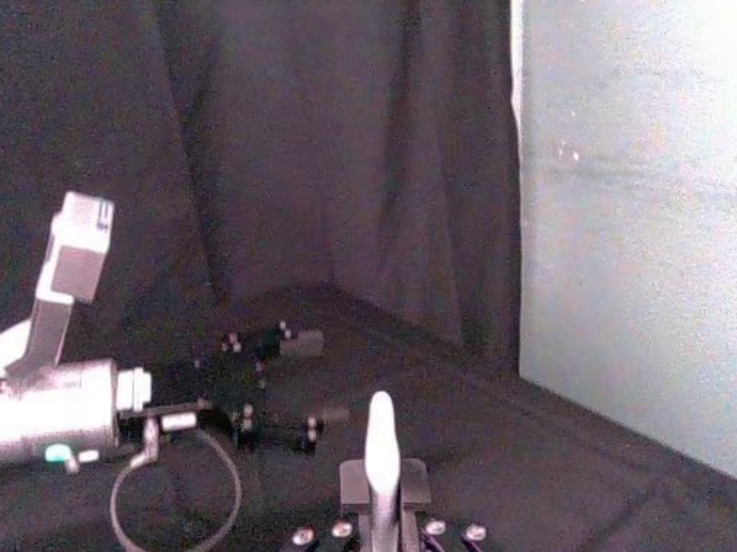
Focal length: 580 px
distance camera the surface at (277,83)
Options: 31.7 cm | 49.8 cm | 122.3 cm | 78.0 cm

78.0 cm

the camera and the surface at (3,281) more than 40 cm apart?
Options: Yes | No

Yes

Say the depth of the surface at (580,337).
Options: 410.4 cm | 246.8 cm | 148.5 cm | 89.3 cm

89.3 cm

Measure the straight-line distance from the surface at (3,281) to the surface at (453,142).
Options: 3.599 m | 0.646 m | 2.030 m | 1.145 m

0.646 m

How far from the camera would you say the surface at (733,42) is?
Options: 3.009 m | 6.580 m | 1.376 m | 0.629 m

0.629 m

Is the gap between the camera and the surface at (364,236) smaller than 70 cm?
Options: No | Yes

No

